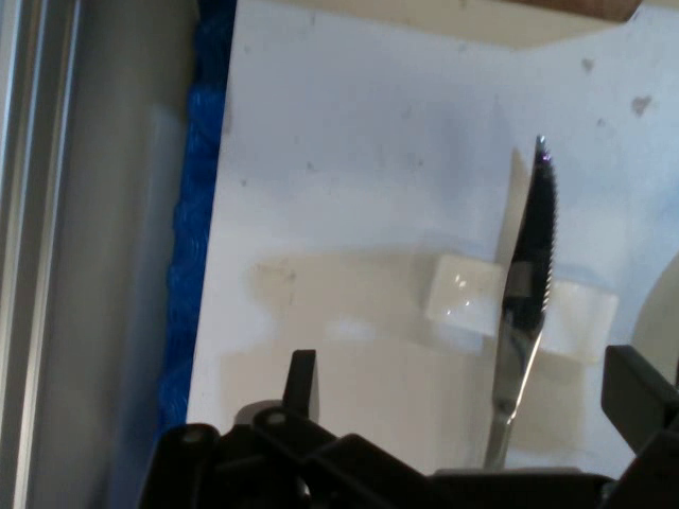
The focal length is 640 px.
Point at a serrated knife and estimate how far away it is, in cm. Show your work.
Location: (527, 286)
Endpoints: (502, 301), (546, 307)
Apparent span = √((546 − 502)² + (307 − 301)²) = 44 px
Physical span ≈ 1.8 cm
Distance = focal length × physical span / apparent span = 640 × 1.8 / 44 = 26.2 cm
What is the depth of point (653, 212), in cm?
27.0
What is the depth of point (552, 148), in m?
0.279
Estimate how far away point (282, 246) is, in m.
0.309
